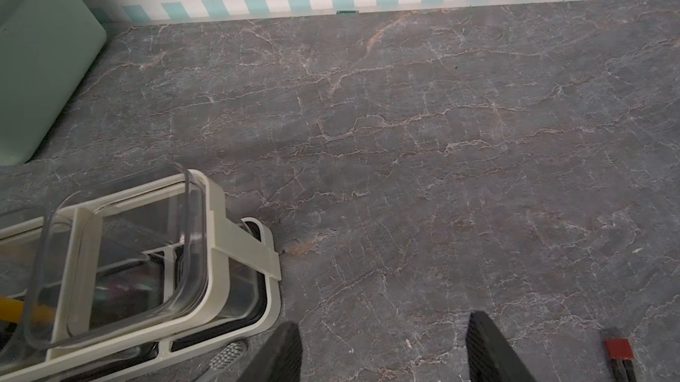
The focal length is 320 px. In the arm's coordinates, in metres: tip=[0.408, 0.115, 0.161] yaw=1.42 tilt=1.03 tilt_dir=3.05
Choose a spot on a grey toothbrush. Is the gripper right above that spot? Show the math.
Grey toothbrush: pixel (236, 348)
Where the gripper would land: (399, 365)
Error right in the picture ≈ -0.120 m
Error up in the picture ≈ 0.008 m
Picture right, in the arm's axes = (cos(yaw), sin(yaw)) = (cos(1.42), sin(1.42)) = (0.150, 0.989)
Picture up, in the arm's axes = (-sin(yaw), cos(yaw)) = (-0.989, 0.150)
Move = error right * picture right + error up * picture up = -0.120 * (0.150, 0.989) + 0.008 * (-0.989, 0.150) = (-0.026, -0.117) m
Goal = tip + move = (0.408, 0.115) + (-0.026, -0.117) = (0.382, -0.002) m
Length of the move = sqrt((-0.026)^2 + (-0.117)^2) = 0.120 m
Lined up (within 0.02 m)? 0.120 >= 0.02, so no
